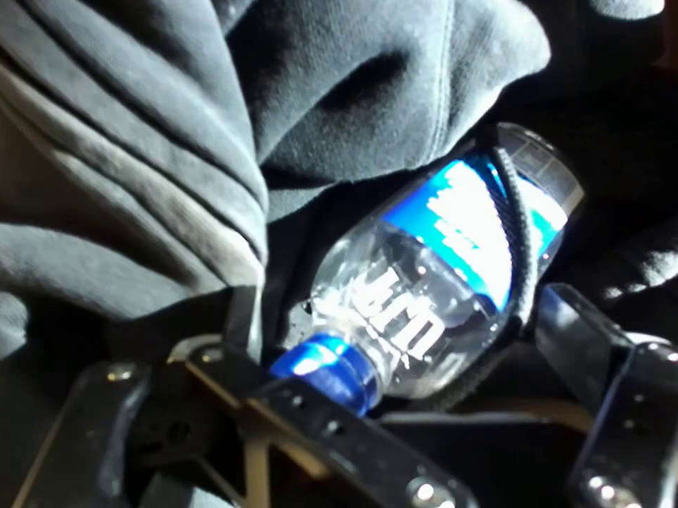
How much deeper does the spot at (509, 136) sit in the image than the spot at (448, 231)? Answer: 31 mm
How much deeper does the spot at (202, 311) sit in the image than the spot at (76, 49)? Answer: 31 mm
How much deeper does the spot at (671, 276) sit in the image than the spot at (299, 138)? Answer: 36 mm
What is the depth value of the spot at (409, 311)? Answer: 184 mm
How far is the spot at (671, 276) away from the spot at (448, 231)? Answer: 89 mm
